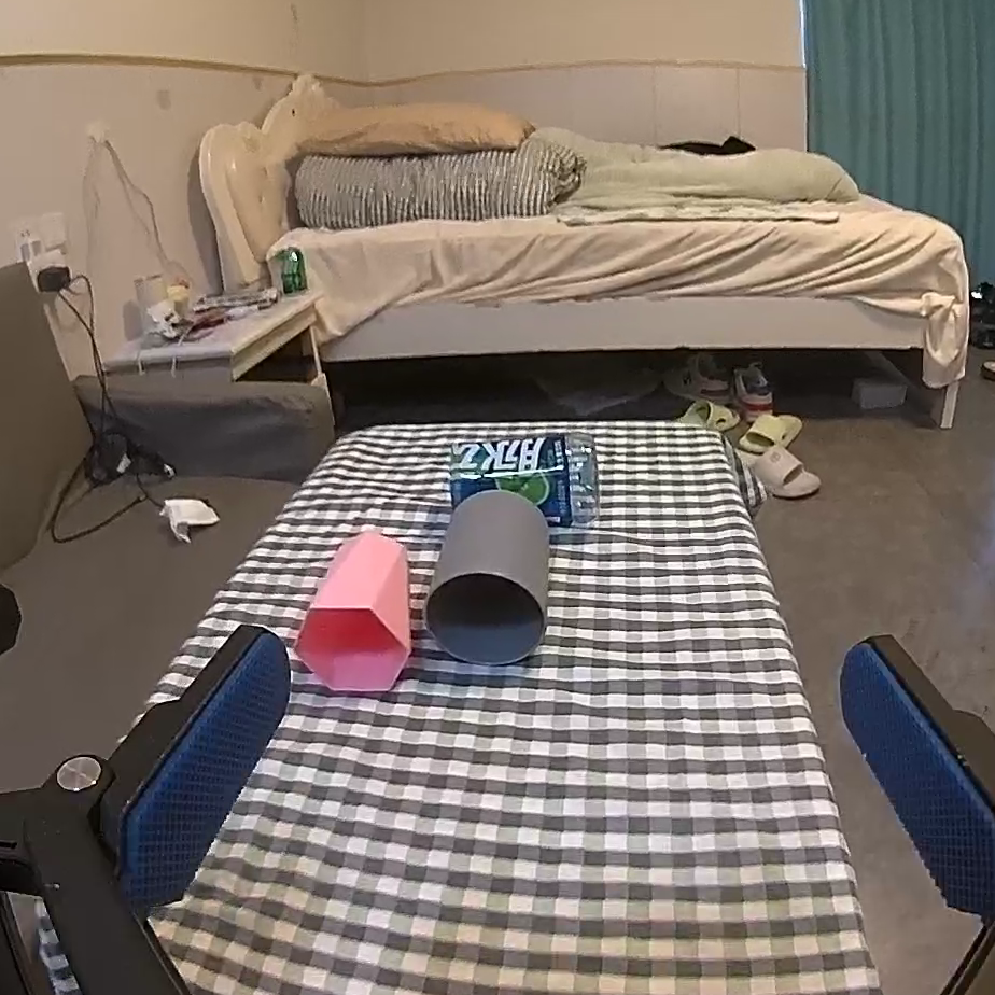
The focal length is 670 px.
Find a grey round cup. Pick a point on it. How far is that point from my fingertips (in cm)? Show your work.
Where the fingertips would meet: at (575, 624), depth ≈ 12.9 cm
Grey round cup: at (493, 562), depth ≈ 37.0 cm
Forward = object depth - fingertip depth = 37.0 - 12.9 = 24.1 cm
Right of the fingertips ≈ -4.4 cm
Down from the fingertips ≈ 3.2 cm
Straight-line distance = √(forward² + right² + down²) = √(24.1² + (-4.4)² + 3.2²) = 24.7 cm
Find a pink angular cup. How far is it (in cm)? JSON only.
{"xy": [355, 634], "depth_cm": 34.5}
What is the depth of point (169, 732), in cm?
7.3
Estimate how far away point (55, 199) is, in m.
1.022
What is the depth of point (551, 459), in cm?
49.0
